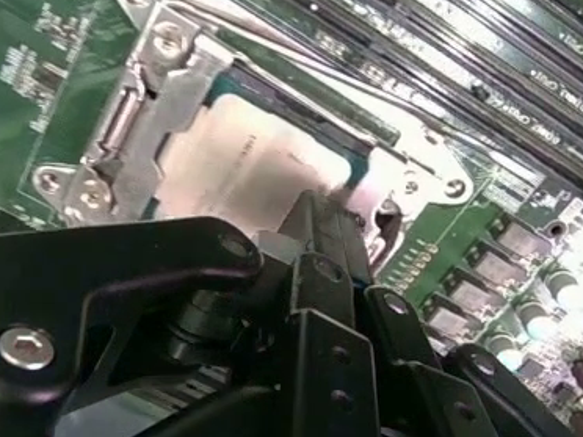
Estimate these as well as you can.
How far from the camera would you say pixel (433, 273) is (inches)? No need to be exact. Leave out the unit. 7
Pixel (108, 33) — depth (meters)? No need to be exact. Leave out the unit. 0.15
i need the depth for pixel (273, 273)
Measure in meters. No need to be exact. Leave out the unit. 0.12
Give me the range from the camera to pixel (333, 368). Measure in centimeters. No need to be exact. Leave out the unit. 9
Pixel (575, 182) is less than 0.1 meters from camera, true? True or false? False
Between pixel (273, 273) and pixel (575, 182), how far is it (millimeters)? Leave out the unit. 91
